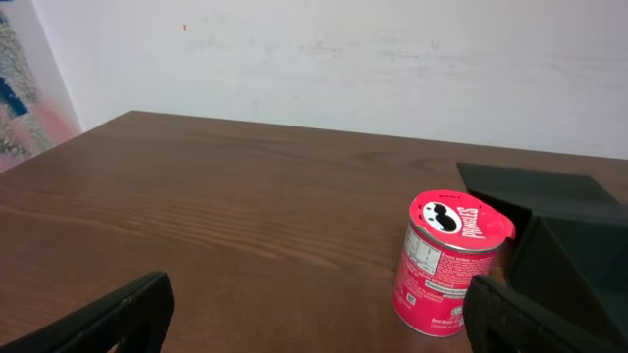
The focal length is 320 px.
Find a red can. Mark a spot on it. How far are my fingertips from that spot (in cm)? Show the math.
Where the fingertips would meet: at (313, 289), depth ≈ 9.5 cm
Red can: at (446, 264), depth ≈ 22.4 cm
Ahead = object depth - fingertip depth = 22.4 - 9.5 = 12.9 cm
Right of the fingertips ≈ 9.3 cm
Down from the fingertips ≈ 2.8 cm
Distance = √(ahead² + right² + down²) = √(12.9² + 9.3² + 2.8²) = 16.1 cm
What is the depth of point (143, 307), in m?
0.081
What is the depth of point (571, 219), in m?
0.273
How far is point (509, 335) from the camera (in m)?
0.074
